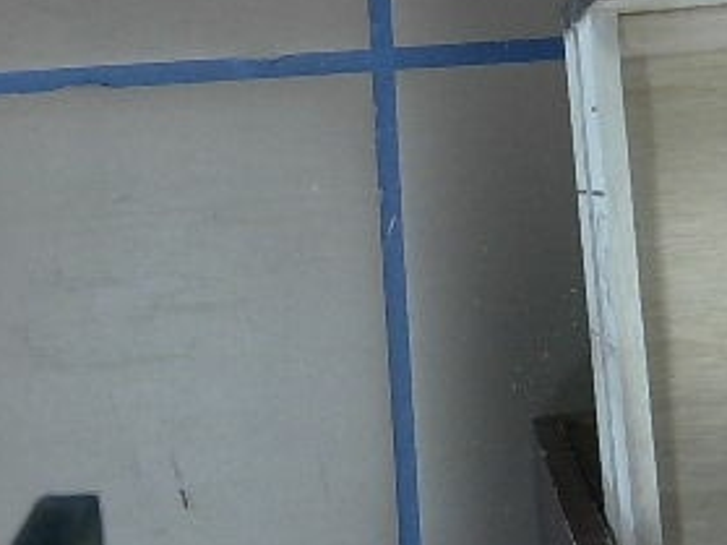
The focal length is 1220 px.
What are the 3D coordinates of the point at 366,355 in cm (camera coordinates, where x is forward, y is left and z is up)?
(54.9, -0.1, -3.7)

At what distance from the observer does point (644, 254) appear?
0.418m

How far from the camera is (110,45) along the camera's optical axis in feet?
1.743

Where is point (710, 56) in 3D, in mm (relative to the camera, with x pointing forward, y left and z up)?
(412, -119, 74)

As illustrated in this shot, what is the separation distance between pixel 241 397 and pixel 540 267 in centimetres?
14.7

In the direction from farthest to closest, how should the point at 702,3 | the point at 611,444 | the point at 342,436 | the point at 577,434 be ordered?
1. the point at 342,436
2. the point at 577,434
3. the point at 611,444
4. the point at 702,3

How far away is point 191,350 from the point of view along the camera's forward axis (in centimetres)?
55.2

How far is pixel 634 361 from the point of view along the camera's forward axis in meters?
0.386

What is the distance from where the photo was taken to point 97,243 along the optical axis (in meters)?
0.546

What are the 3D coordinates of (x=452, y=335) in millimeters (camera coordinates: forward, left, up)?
(546, -40, -28)

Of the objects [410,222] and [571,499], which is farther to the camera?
[410,222]

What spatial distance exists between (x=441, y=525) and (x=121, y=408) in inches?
6.09

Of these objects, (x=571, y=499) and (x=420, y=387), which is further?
(x=420, y=387)

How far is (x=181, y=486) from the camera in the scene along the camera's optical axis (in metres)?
0.562

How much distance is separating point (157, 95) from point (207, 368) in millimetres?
124

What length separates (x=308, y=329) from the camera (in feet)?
1.799

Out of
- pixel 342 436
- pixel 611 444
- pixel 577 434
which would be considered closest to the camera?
pixel 611 444

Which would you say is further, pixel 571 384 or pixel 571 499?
pixel 571 384

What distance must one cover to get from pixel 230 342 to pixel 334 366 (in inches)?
1.89

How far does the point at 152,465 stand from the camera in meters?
0.561

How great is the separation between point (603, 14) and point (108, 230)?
266 millimetres

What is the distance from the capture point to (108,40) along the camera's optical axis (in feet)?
1.743

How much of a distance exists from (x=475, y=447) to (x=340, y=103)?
0.545 feet
